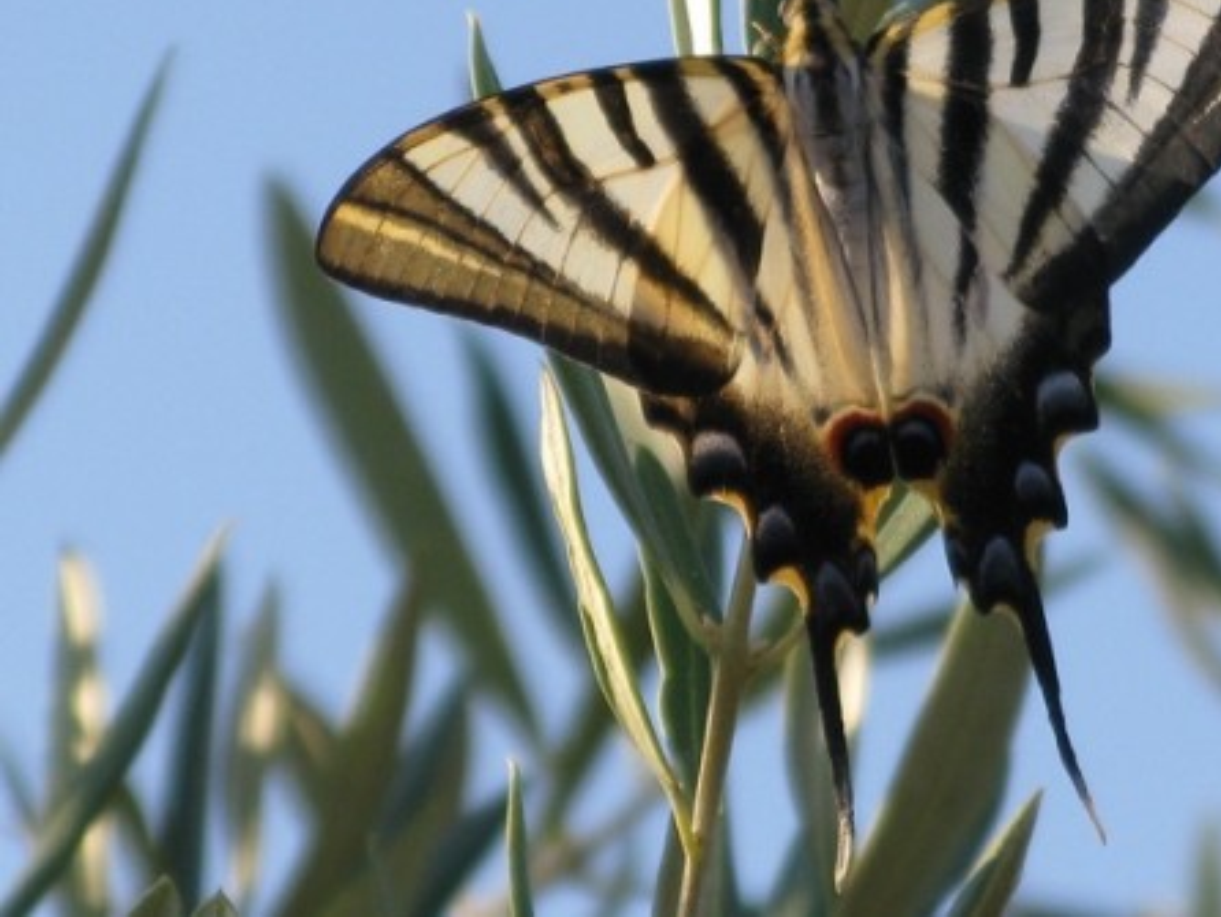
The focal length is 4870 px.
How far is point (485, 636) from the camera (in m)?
0.368
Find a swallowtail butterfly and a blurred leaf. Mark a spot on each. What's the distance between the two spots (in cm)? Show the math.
Swallowtail butterfly: pixel (860, 250), depth ≈ 34.2 cm
Blurred leaf: pixel (387, 453), depth ≈ 37.1 cm
Offset in the image plane ≈ 3.9 cm
Depth offset = 37.1 - 34.2 = 2.9 cm
Straight-line distance = √(offset in the image plane² + depth offset²) = √(3.9² + 2.9²) = 4.9 cm
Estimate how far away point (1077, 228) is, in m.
0.331
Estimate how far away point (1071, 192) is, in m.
0.331
